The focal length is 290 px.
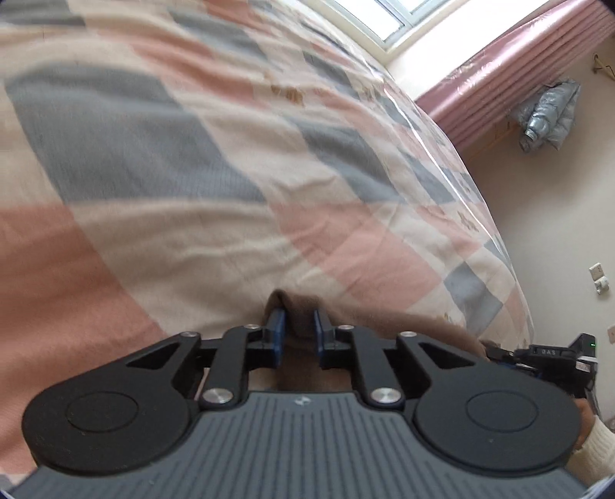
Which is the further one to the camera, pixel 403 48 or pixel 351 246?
pixel 403 48

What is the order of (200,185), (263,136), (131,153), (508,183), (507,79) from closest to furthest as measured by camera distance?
(131,153)
(200,185)
(263,136)
(507,79)
(508,183)

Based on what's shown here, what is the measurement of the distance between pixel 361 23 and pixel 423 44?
1.866 ft

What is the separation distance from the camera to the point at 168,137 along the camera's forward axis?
173 mm

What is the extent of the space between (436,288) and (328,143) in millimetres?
218

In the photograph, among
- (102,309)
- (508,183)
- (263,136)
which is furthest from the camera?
(508,183)

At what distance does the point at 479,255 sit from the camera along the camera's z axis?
18.94 inches

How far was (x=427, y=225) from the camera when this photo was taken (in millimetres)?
424

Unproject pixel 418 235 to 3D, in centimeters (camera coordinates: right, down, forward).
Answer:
(15.9, -1.6, 37.7)

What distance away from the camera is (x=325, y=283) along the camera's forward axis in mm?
224

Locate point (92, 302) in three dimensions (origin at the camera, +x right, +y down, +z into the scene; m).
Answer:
(-0.102, 0.027, 0.109)

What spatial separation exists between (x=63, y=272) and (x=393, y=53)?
9.281ft

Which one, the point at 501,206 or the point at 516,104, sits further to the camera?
the point at 501,206

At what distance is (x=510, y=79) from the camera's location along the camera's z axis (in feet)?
4.316

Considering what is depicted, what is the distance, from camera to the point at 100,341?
10.6 cm

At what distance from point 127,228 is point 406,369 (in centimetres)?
14.3

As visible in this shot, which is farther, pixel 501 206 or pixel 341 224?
pixel 501 206

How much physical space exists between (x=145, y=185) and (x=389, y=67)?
269.7 cm

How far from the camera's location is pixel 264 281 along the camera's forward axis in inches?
7.34

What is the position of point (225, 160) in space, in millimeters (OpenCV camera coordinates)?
(-59, -65, 205)

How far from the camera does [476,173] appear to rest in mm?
1976

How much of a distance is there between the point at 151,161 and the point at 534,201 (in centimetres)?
219.8

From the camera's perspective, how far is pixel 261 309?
176 mm
